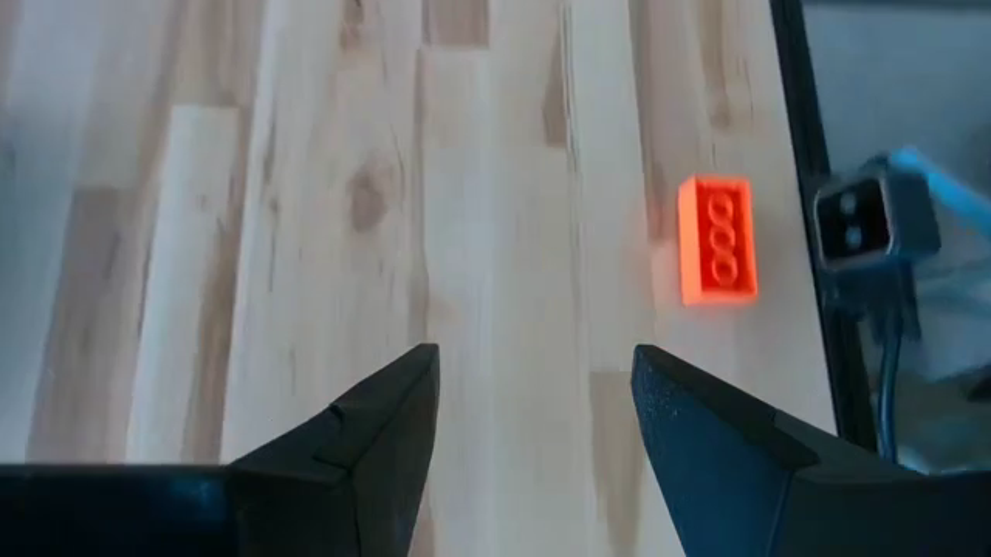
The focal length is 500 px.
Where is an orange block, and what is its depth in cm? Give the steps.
Position in the image: (714, 195)
Edges: (715, 176), (720, 301)
Size in pixels = sqrt((720 - 715)**2 + (301 - 176)**2) = 125 px
Real size ~ 6.7 cm
Depth = focal length * real size / size in pixels = 500 * 6.7 / 125 = 26.8 cm
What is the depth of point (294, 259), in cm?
26.2
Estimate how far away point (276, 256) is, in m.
0.26
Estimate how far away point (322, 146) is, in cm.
27.6
